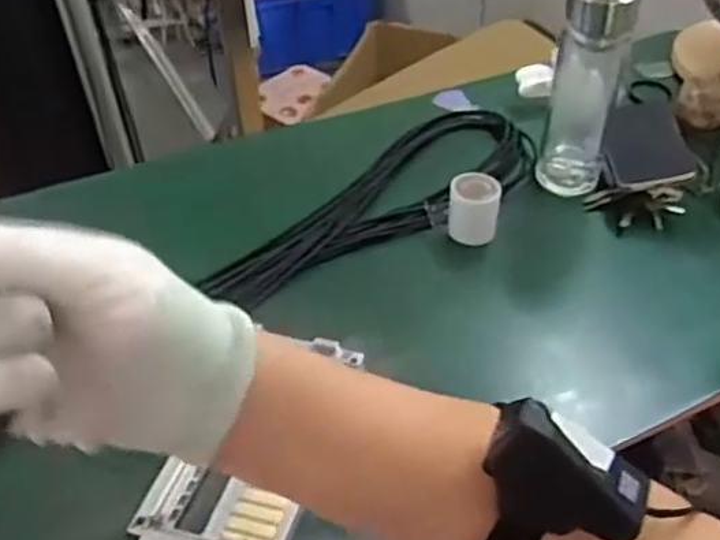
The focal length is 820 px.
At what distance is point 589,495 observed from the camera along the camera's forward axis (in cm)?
30.5

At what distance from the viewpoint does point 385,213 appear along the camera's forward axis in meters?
0.791

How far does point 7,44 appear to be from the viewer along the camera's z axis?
1172 millimetres

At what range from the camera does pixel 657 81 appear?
3.203ft

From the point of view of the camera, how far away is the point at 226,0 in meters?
1.339

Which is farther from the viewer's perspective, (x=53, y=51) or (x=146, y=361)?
(x=53, y=51)

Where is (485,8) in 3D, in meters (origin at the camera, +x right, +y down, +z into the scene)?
(0.310, -0.612, 2.007)

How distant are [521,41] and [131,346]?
4.646 ft

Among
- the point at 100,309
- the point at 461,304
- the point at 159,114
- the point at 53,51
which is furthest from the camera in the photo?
the point at 159,114

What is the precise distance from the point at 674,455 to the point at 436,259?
552mm

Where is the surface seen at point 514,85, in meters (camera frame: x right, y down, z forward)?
(0.177, -0.204, 0.931)

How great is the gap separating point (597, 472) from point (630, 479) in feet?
0.057

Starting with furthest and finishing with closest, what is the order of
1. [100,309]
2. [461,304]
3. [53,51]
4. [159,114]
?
[159,114], [53,51], [461,304], [100,309]

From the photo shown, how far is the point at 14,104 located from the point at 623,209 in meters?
0.854

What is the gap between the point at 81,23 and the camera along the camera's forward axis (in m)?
1.070

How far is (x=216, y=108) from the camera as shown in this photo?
179.0 cm

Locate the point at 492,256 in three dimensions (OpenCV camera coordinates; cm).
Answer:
(12.9, -1.1, 77.5)

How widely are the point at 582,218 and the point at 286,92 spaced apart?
134.2 cm

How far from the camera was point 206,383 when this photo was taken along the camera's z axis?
0.314m

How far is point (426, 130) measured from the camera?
90.7cm

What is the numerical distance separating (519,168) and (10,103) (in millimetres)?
737

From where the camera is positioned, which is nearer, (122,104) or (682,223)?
(682,223)
